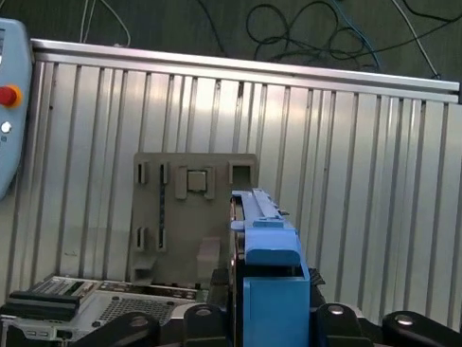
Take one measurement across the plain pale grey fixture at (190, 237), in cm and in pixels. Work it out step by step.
True size ≈ 22.3 cm
Endpoints: (187, 286), (196, 154)
Apparent size = √((196 − 187)² + (286 − 154)²) = 132 px
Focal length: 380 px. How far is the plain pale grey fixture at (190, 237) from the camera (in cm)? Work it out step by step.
Depth = focal length × true size / apparent size = 380 × 22.3 / 132 = 64.2 cm
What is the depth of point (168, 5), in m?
1.499
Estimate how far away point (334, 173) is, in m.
0.646
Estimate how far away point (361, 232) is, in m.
0.644
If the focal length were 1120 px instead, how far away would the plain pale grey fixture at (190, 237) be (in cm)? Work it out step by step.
Depth = focal length × true size / apparent size = 1120 × 22.3 / 132 = 189.2 cm
